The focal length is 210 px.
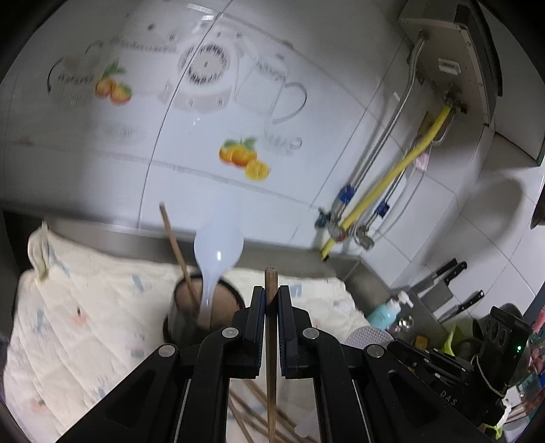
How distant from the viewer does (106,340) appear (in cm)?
21.3

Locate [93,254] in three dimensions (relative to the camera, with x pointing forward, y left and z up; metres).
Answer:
(0.260, 0.306, -0.029)

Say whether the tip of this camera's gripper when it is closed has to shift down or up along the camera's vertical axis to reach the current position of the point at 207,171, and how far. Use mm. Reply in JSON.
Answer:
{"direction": "up", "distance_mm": 138}

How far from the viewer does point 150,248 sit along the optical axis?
31.6 cm

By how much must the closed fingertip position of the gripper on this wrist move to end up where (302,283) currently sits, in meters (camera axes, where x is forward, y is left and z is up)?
(0.399, -0.078, -0.084)

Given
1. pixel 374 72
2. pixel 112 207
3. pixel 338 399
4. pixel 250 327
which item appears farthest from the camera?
pixel 374 72

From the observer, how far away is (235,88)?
0.246 meters

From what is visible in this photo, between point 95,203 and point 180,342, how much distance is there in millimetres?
259

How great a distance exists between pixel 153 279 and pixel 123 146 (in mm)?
243

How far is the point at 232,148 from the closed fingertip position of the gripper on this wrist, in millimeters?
254

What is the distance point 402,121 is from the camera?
39.7cm

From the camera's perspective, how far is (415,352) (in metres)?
0.156

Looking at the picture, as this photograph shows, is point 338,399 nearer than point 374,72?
Yes

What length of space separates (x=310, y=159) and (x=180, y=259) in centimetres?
28.6

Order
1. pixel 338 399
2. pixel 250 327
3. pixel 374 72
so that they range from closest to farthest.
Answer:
pixel 338 399 < pixel 250 327 < pixel 374 72

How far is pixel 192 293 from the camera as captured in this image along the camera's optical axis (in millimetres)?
279

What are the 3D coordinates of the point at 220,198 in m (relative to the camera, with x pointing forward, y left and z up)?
(0.353, 0.091, 0.067)

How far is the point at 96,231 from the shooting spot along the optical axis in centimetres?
25.0

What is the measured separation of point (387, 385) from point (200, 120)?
1.089 feet

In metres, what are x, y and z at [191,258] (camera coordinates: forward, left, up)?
(0.369, 0.151, -0.040)

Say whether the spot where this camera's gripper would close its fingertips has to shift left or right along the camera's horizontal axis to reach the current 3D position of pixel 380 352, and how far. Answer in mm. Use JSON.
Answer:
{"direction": "right", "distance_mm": 42}

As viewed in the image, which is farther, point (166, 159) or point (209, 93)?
point (166, 159)

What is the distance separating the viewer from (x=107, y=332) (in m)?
0.224

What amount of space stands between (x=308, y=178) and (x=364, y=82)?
0.789 ft

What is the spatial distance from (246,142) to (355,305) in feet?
1.937

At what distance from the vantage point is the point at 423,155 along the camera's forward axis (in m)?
0.453

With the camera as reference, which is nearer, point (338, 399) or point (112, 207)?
point (338, 399)
